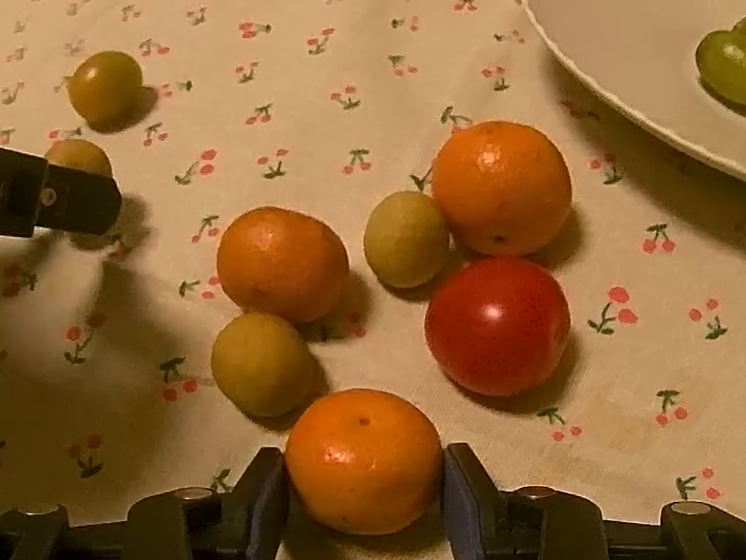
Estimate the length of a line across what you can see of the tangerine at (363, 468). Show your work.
Physical span ≈ 2.8 cm
Edge pixels: (363, 389), (363, 536)
Span in pixels = 536 - 389 = 147 px
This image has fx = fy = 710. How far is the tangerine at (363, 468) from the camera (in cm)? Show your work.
Distance from the camera = focal length · physical span / span in pixels = 710 · 2.8 / 147 = 13.5 cm
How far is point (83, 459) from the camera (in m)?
0.179
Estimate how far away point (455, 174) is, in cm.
19.8
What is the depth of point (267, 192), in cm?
23.3
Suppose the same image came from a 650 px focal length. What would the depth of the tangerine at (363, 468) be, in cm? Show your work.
Distance from the camera = focal length · physical span / span in pixels = 650 · 2.8 / 147 = 12.4 cm
